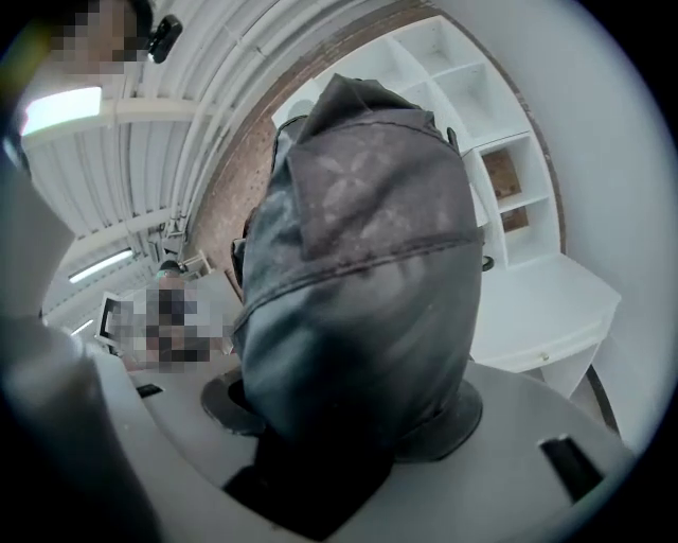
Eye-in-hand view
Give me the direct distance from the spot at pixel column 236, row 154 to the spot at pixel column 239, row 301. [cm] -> 192.7
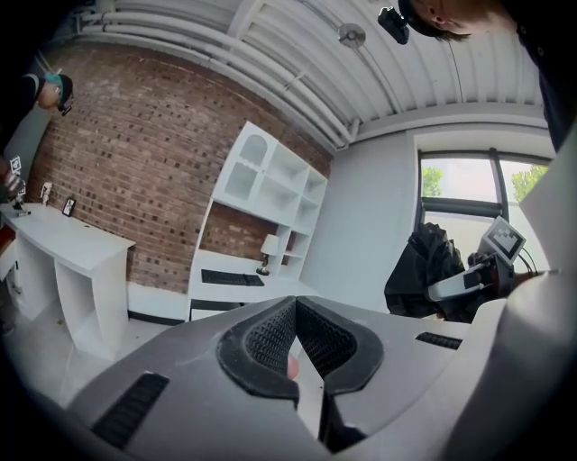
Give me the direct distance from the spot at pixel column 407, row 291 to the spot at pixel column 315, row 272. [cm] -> 145.0
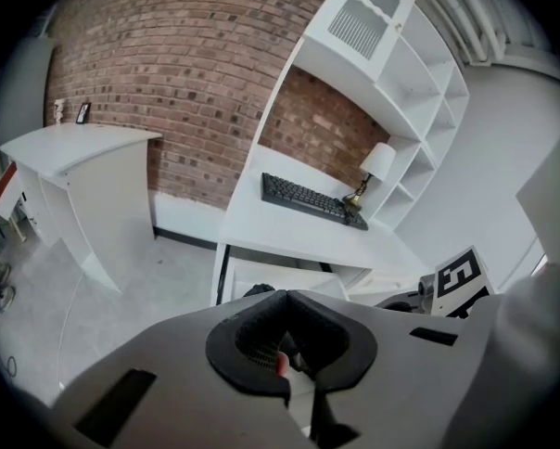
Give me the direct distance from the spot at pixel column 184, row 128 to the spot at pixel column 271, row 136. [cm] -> 47.8
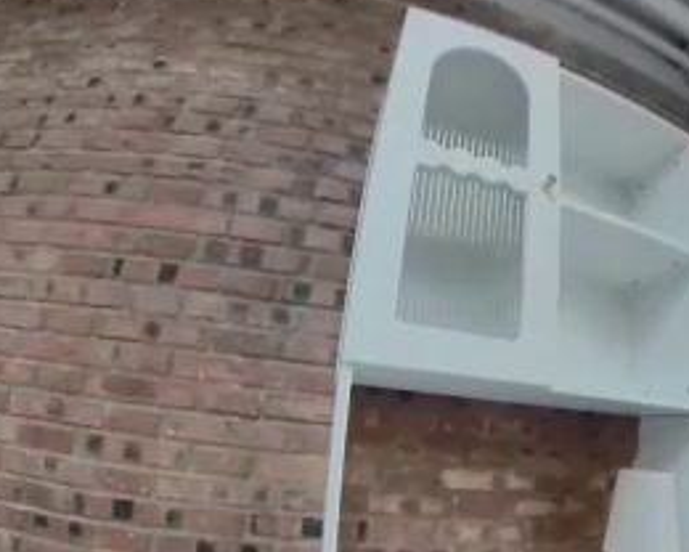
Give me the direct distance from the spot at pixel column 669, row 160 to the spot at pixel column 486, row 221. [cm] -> 63.0
